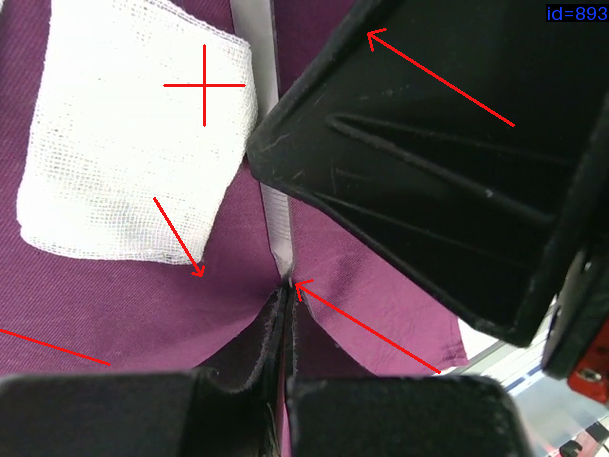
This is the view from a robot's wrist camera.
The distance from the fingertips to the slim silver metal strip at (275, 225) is 35 millimeters.
